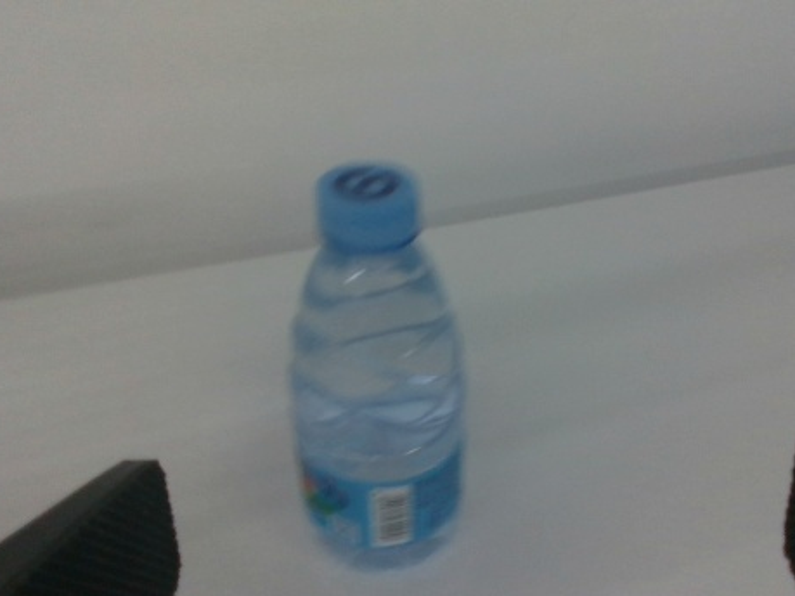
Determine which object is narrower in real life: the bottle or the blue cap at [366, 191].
The blue cap
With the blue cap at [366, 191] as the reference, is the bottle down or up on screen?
Down
